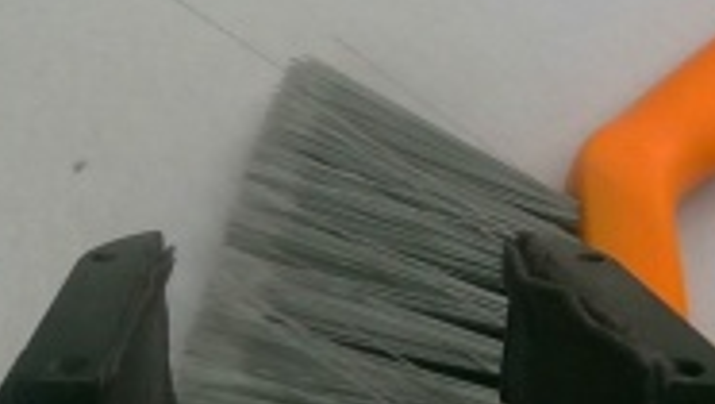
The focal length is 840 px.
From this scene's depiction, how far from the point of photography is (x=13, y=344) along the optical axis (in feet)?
0.47

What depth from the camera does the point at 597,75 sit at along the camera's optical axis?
18.7cm

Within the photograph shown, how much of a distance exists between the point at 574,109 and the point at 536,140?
1.2 cm

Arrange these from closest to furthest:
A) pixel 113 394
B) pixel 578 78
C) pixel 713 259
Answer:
pixel 113 394 → pixel 713 259 → pixel 578 78

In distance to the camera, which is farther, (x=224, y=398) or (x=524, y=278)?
(x=224, y=398)

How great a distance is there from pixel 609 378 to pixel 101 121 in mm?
128

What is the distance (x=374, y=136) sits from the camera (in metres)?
0.17

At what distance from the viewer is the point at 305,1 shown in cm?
19.7

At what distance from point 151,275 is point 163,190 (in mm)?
79

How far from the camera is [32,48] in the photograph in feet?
0.61

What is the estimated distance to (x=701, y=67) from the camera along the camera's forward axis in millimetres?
178

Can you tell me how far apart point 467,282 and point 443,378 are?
20 millimetres

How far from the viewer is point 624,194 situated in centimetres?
16.0

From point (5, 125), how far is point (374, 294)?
0.286 ft

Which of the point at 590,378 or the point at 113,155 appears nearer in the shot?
the point at 590,378

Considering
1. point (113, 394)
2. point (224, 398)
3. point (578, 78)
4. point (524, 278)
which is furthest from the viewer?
point (578, 78)

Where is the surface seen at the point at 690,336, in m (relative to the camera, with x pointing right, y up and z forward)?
(0.030, -0.012, 0.079)

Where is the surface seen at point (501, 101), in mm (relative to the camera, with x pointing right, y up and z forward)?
(30, 21, 182)

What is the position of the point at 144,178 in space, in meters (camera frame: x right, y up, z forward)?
(-0.044, 0.005, 0.167)

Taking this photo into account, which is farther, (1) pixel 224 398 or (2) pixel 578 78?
(2) pixel 578 78

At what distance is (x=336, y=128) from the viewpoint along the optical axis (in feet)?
0.58

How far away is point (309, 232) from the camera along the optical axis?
161 mm

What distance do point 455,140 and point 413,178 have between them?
1.3cm
